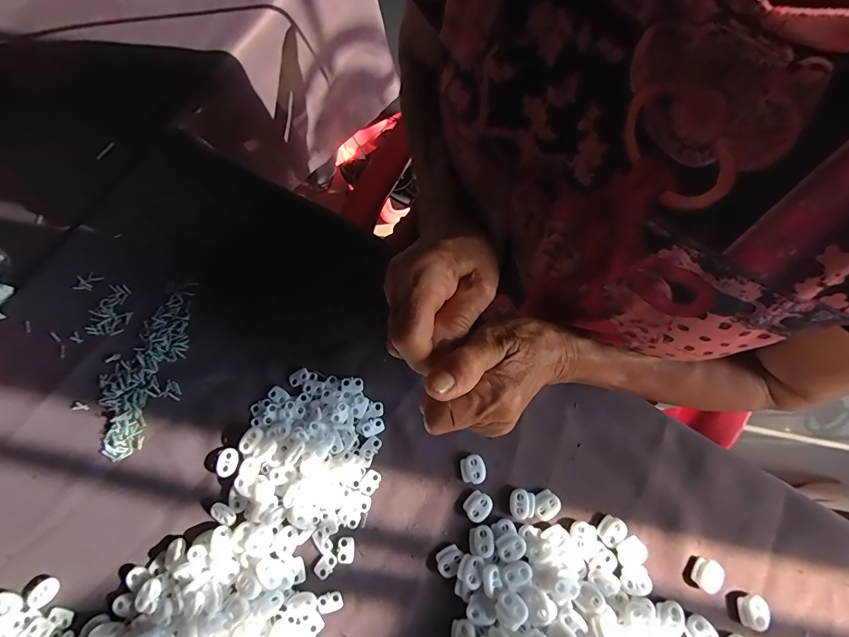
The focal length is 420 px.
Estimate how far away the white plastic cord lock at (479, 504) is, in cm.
33.0
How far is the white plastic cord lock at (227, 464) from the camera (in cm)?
34.7
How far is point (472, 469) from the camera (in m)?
0.337
